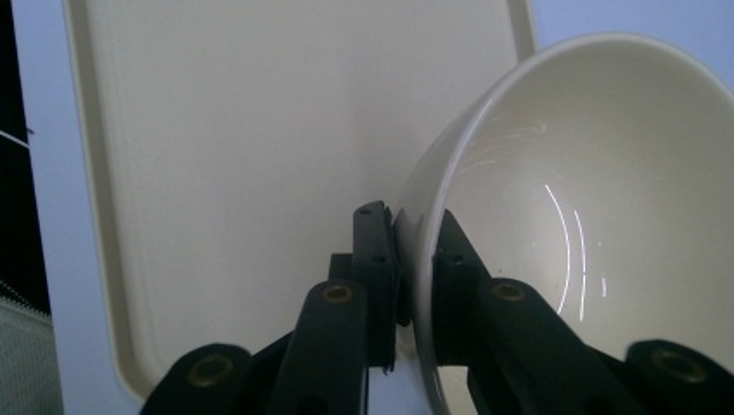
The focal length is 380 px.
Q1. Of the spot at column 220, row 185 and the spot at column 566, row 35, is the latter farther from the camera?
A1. yes

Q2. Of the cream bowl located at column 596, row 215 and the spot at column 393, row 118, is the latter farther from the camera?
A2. yes

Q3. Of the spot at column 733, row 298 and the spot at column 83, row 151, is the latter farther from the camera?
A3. yes

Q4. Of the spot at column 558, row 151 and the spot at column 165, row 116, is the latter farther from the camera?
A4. yes

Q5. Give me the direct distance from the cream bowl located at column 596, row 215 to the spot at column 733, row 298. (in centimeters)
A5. 4.4cm

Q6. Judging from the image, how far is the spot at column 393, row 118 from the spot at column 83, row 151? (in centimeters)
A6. 17.5cm

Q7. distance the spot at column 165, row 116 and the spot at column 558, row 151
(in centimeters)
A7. 20.1cm

